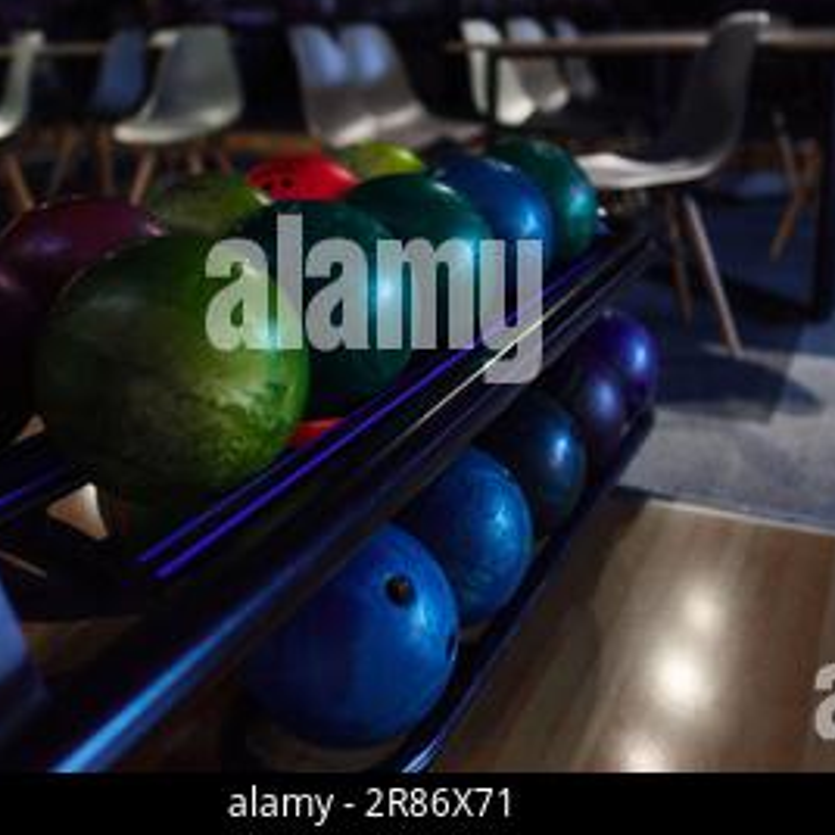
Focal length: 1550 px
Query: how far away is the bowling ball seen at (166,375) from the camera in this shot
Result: around 4.2 ft
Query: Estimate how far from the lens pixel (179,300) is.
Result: around 4.2 ft
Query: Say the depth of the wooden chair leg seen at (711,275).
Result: around 10.5 ft
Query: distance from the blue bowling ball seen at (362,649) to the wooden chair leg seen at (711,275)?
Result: around 6.1 ft
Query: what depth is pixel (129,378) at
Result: around 4.2 ft
